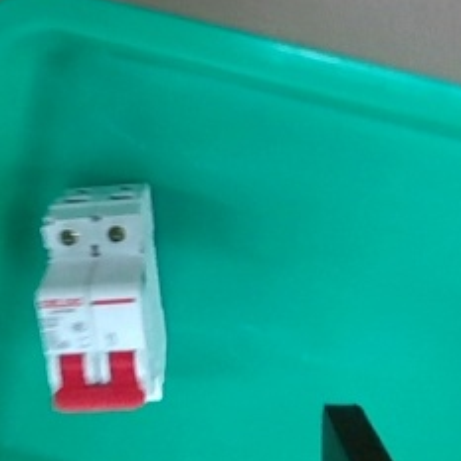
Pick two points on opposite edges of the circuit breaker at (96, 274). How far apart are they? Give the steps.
True size ~ 8.3 cm
Endpoints: (87, 189), (111, 410)
Size in pixels = sqrt((111 - 87)**2 + (410 - 189)**2) = 222 px
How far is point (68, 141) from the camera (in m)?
0.31
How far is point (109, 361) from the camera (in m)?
0.26
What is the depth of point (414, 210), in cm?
30.7
